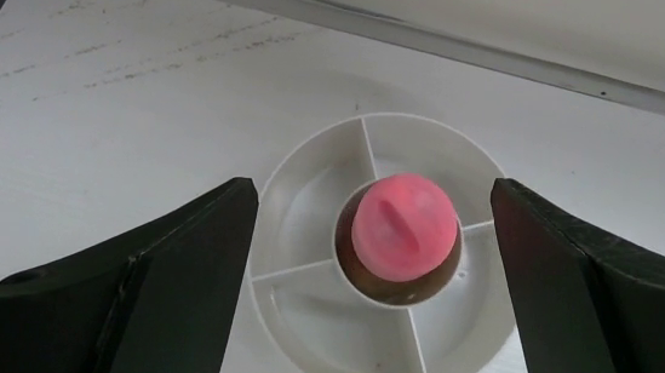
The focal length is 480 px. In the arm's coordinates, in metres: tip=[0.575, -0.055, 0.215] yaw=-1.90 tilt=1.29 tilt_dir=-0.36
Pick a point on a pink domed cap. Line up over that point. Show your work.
Pink domed cap: pixel (405, 224)
Going straight down, the gripper lands at: (363, 225)
Offset right in the image: about 0.017 m
Offset up in the image: about -0.001 m
Image right, in the arm's axes = (cos(yaw), sin(yaw)) = (cos(-1.90), sin(-1.90)) = (-0.323, -0.946)
Image up, in the arm's axes = (-sin(yaw), cos(yaw)) = (0.946, -0.323)
Move = offset right * image right + offset up * image up = 0.017 * (-0.323, -0.946) + (-0.001) * (0.946, -0.323) = (-0.006, -0.016) m
Goal = tip + move = (0.575, -0.055) + (-0.006, -0.016) = (0.569, -0.071) m
Distance to move = sqrt((-0.006)^2 + (-0.016)^2) = 0.017 m
Lined up before moving (within 0.02 m)? 0.017 < 0.02, so yes
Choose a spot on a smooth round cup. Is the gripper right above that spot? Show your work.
Smooth round cup: pixel (303, 202)
Going straight down, the gripper lands at: (363, 225)
Offset right in the image: about -0.036 m
Offset up in the image: about 0.045 m
Image right, in the arm's axes = (cos(yaw), sin(yaw)) = (cos(-1.90), sin(-1.90)) = (-0.323, -0.946)
Image up, in the arm's axes = (-sin(yaw), cos(yaw)) = (0.946, -0.323)
Move = offset right * image right + offset up * image up = -0.036 * (-0.323, -0.946) + 0.045 * (0.946, -0.323) = (0.054, 0.020) m
Goal = tip + move = (0.575, -0.055) + (0.054, 0.020) = (0.629, -0.035) m
Distance to move = sqrt(0.054^2 + 0.020^2) = 0.058 m
Lined up (within 0.02 m)? 0.058 >= 0.02, so no
